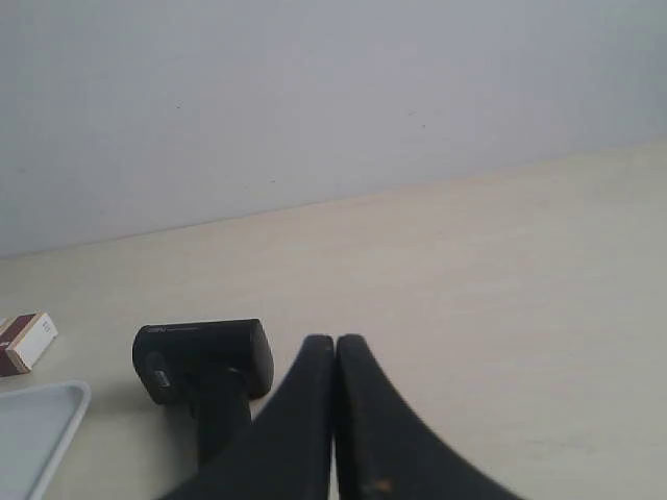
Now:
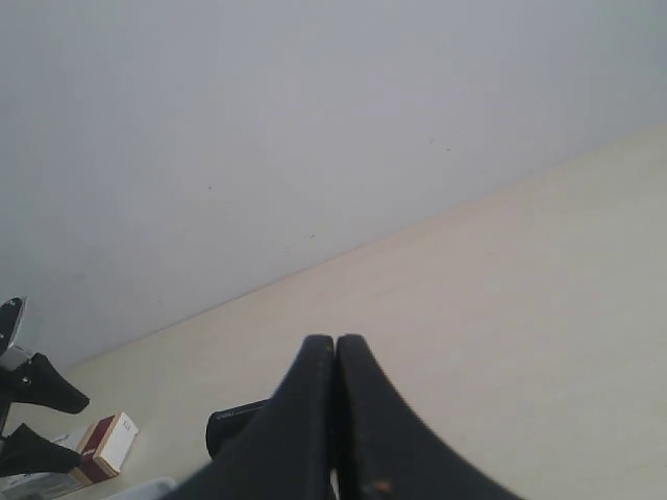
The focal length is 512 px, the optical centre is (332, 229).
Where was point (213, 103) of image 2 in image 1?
[199, 18]
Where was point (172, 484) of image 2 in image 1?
[87, 393]
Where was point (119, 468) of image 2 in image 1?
[31, 366]
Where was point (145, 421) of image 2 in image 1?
[66, 326]
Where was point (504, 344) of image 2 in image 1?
[438, 314]
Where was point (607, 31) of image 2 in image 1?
[597, 45]
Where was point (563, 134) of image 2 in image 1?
[532, 135]
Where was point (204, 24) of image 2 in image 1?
out of view
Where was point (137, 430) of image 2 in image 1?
[56, 333]
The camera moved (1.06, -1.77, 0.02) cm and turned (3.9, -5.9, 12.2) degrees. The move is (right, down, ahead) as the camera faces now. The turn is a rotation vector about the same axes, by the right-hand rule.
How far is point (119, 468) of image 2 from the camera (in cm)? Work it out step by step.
Match in image 1: (31, 366)
Lens distortion: small
With the camera's turn undone = (31, 366) rotated by (-3.9, 5.9, -12.2) degrees = (129, 450)
Shift in y = 450 − 468 = -18 px
Pixels from centre = 450 − 229 = 221 px
Depth = (focal length × move down − pixels from centre × move ahead) / shift = (512 × (-1.77) − 221 × 0.02) / (-18) = (-906.24 − 4.42) / (-18) = -910.66 / (-18) = 50.6 cm
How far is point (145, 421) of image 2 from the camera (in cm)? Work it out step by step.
Match in image 1: (66, 326)
Lens distortion: small
With the camera's turn undone = (66, 326) rotated by (-3.9, 5.9, -12.2) degrees = (154, 405)
Shift in y = 405 − 421 = -16 px
Pixels from centre = 405 − 229 = 176 px
Depth = (focal length × move down − pixels from centre × move ahead) / shift = (512 × (-1.77) − 176 × 0.02) / (-16) = (-906.24 − 3.52) / (-16) = -909.76 / (-16) = 56.9 cm
